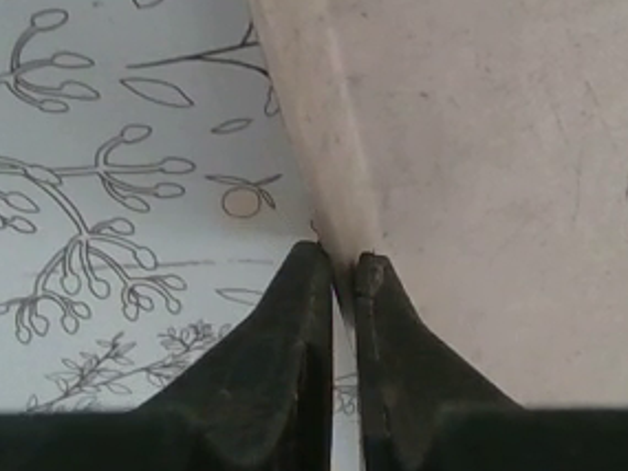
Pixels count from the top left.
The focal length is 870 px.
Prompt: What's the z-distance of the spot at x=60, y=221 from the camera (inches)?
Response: 6.0 inches

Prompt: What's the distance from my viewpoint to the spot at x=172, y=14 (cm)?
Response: 12.8 centimetres

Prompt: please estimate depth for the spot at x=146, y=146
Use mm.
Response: 143 millimetres

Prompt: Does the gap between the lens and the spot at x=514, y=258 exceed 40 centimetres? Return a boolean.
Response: False

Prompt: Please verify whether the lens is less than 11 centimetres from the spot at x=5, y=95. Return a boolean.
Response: False

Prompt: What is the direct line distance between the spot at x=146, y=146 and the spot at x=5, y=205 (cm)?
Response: 2.8 centimetres

